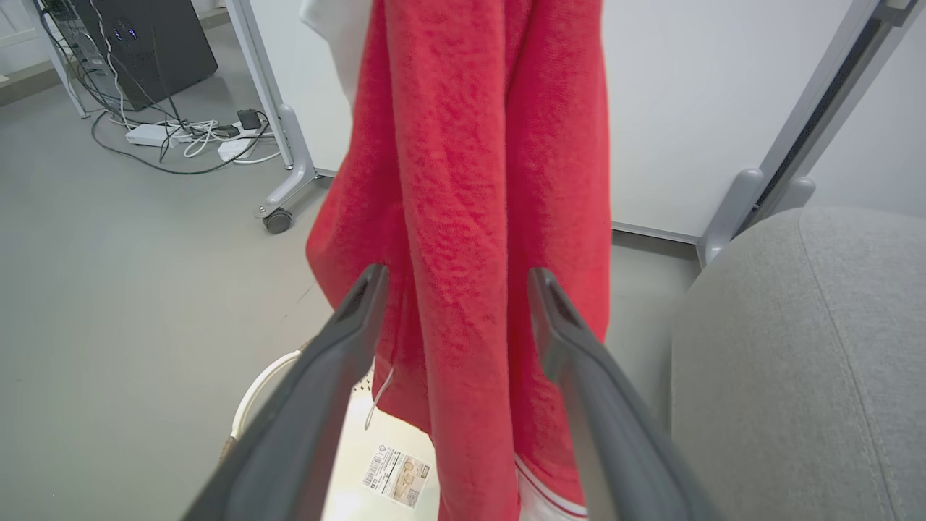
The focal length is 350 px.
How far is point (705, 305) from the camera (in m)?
0.417
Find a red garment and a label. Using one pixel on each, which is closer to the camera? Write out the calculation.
Red garment: at (467, 201), depth ~ 9.1 cm
Label: at (396, 471), depth ~ 48.4 cm
Comparison: 9.1 < 48.4
Closer to the camera: red garment
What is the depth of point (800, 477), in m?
0.213
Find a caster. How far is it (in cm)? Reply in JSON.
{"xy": [278, 221], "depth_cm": 85.1}
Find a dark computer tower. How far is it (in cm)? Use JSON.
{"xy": [149, 26], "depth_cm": 142.0}
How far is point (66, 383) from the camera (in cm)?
59.5
